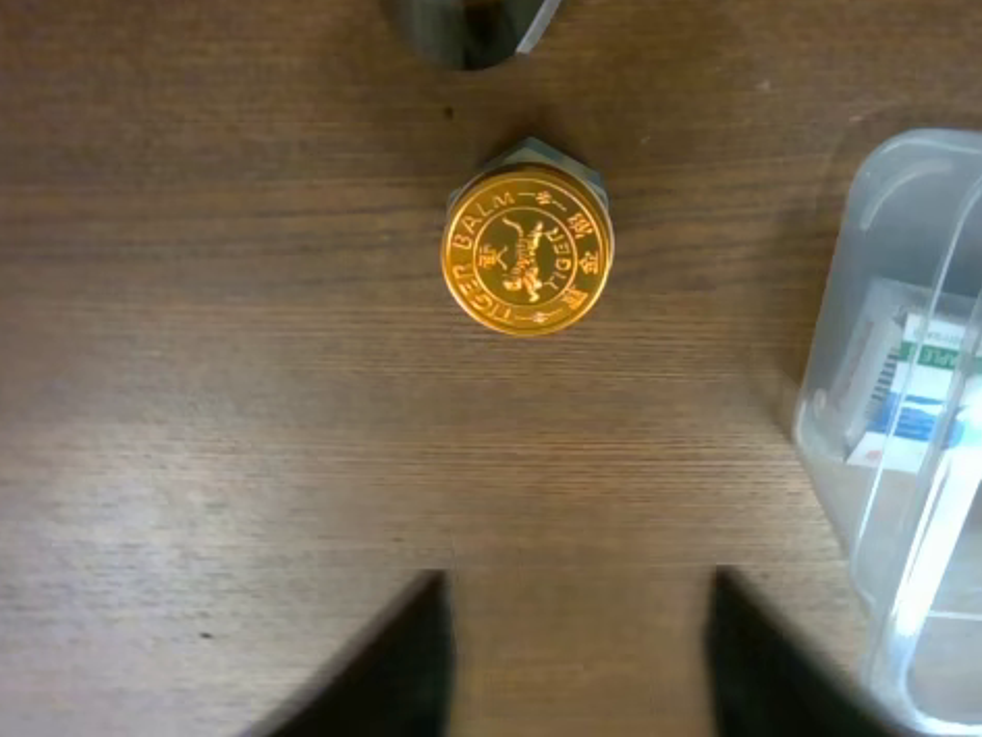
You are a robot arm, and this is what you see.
- If the jaws kept going straight ahead, would they pass within 20 mm of the shiny embossed gold lid?
- No.
